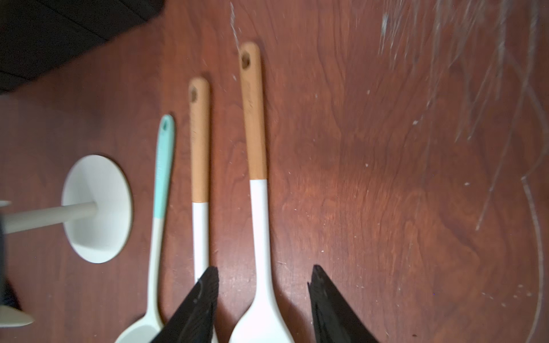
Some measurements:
Input: How far away from the fingertips is the spatula @ <260, 326>? A rough figure will do. Tell me briefly.
Output: About 124 mm.
